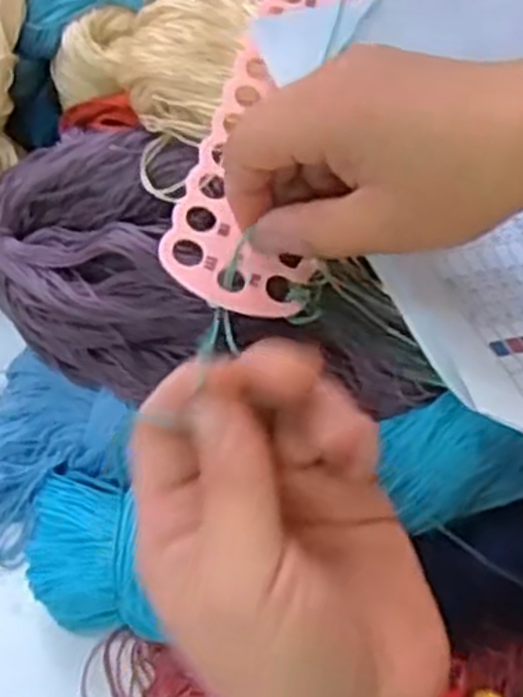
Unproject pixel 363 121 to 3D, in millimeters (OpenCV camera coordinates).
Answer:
(32, -73, 301)

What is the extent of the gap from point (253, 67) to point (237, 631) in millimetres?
242

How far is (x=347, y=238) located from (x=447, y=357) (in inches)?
2.26

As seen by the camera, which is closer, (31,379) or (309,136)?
(309,136)

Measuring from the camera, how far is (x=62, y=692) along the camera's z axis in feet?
1.45

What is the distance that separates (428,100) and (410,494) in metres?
0.16

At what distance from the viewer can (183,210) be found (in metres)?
0.36

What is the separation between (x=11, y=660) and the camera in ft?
1.46

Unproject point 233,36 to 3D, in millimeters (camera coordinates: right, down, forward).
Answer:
(-12, -134, 401)

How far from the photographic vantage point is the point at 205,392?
0.846 feet

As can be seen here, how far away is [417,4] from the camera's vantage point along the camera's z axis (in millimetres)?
415

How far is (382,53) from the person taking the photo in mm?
322

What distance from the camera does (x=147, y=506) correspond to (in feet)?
0.88

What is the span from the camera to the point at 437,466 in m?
0.38

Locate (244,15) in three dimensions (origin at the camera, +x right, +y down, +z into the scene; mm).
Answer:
(-8, -145, 406)

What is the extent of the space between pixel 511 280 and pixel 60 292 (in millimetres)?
186

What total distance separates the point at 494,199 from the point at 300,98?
0.07 m

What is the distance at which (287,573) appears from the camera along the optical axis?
243 mm

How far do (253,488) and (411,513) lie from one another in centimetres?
15.7
